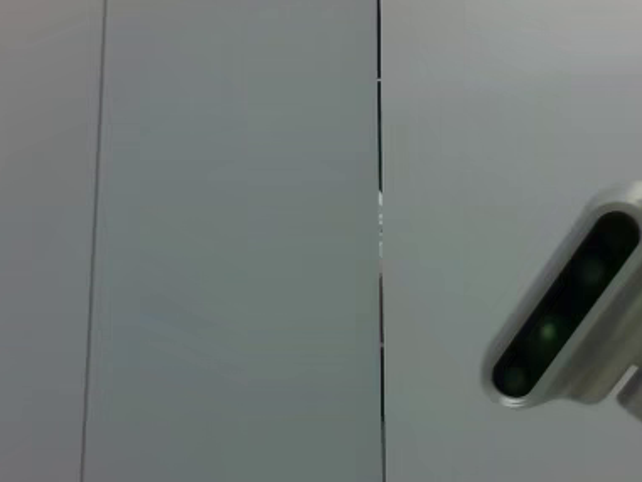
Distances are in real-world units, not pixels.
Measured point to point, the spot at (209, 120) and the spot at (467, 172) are 31.0 centimetres apart.
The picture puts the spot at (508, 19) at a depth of 93.4 centimetres.
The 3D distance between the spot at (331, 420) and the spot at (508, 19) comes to 38.6 centimetres.
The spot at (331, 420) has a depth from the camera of 84.7 centimetres.
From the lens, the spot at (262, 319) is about 75.5 centimetres away.
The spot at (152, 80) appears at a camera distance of 64.7 centimetres.
